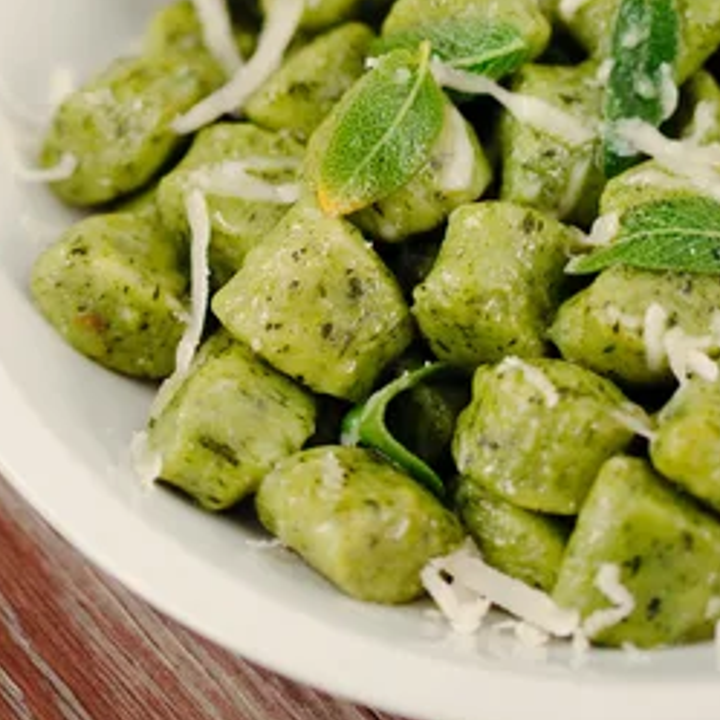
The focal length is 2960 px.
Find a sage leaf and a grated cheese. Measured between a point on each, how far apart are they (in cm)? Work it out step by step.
Sage leaf: at (640, 65), depth ≈ 40.3 cm
Grated cheese: at (189, 325), depth ≈ 40.2 cm
Offset across the image ≈ 7.1 cm
Depth offset = 40.3 - 40.2 = 0.1 cm
Distance = √(offset across the image² + depth offset²) = √(7.1² + 0.1²) = 7.1 cm
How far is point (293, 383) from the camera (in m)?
0.395
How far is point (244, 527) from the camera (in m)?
0.393
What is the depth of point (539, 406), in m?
0.373
